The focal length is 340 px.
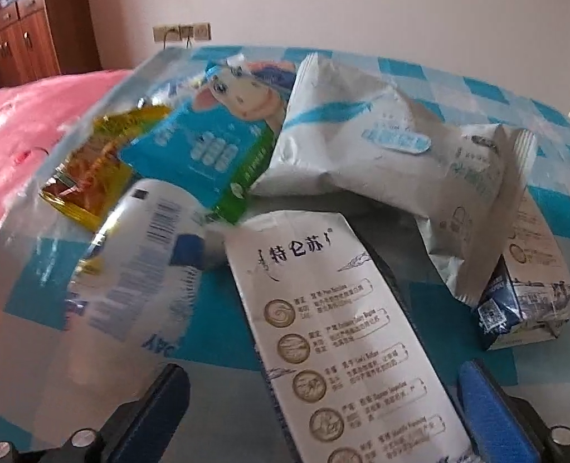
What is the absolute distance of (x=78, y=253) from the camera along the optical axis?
0.553 ft

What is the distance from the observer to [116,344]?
0.109 metres

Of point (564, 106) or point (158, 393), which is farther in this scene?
point (564, 106)

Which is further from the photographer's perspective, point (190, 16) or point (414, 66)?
point (190, 16)

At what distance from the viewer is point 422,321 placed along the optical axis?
14.3 cm

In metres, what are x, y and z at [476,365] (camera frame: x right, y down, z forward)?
(0.059, 0.041, 0.088)

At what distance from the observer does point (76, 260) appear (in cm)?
16.5

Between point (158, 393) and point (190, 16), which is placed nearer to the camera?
point (158, 393)

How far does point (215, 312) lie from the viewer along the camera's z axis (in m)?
0.147

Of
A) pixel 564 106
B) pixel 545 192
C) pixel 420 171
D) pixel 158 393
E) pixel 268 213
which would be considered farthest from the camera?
pixel 564 106

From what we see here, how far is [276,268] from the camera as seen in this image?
127mm

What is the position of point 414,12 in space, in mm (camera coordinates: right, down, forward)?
(467, -873, 1062)

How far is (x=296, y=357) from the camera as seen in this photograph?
105 millimetres

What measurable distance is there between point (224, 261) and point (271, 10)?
4.802 feet

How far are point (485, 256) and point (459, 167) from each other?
0.041 metres

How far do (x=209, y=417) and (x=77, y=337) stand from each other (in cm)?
6.0

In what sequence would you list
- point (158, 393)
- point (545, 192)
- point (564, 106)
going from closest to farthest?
point (158, 393) < point (545, 192) < point (564, 106)

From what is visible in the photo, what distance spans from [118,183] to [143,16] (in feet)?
5.786

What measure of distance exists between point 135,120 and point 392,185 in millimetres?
174

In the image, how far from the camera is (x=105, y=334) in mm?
109

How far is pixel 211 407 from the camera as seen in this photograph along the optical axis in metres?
0.118

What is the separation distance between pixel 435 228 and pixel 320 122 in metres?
0.067

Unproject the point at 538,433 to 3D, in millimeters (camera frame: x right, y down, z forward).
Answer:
(60, 47, 54)
